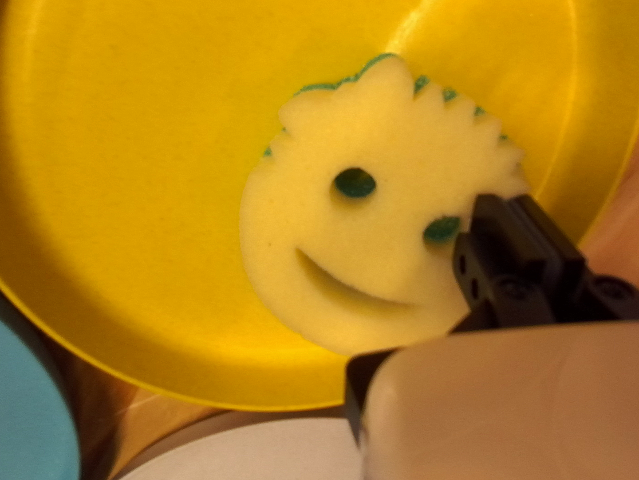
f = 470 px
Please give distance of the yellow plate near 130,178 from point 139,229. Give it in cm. roughly 2.2 cm
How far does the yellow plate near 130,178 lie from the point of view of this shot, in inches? Approximately 7.1 in.
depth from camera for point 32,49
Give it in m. 0.156 m, roughly.
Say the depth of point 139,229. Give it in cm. About 19.2 cm from the camera.
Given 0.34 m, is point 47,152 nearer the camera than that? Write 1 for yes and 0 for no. 1
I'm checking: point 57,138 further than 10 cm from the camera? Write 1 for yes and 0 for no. 1
